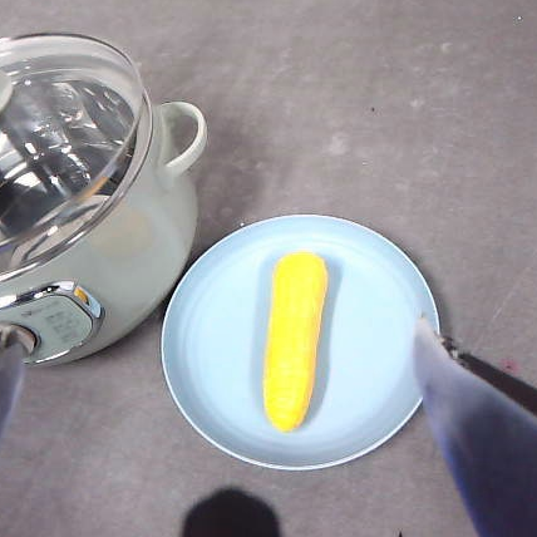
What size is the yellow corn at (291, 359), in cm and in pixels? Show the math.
True size ≈ 13.0 cm
Edges: (284, 431), (303, 252)
Apparent size = √((303 - 284)² + (431 - 252)²) = 180 px
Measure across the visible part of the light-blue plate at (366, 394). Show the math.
True size ≈ 19.7 cm
Edges: (267, 465), (326, 217)
Apparent size = √((326 - 267)² + (465 - 217)²) = 255 px
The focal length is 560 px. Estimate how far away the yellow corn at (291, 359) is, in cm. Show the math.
Distance from the camera = focal length × true size / apparent size = 560 × 13.0 / 180 = 40.4 cm
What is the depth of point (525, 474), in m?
0.094
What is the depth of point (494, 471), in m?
0.102
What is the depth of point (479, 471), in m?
0.106
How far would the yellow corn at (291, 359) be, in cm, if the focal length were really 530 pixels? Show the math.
Distance from the camera = focal length × true size / apparent size = 530 × 13.0 / 180 = 38.3 cm
